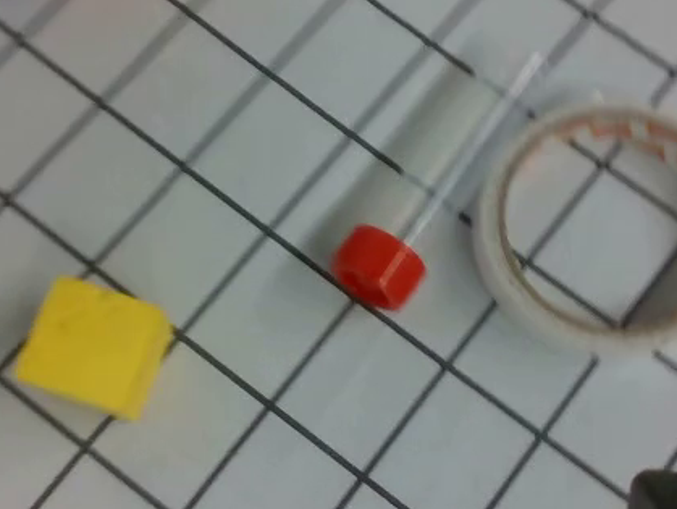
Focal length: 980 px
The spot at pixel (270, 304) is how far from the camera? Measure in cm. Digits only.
34.7
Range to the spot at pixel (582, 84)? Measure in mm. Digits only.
379
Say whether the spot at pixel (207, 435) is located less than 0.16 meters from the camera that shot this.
No.
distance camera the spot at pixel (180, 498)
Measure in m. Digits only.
0.324
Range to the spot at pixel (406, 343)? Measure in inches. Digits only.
13.5
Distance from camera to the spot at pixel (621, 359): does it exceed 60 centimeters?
No.
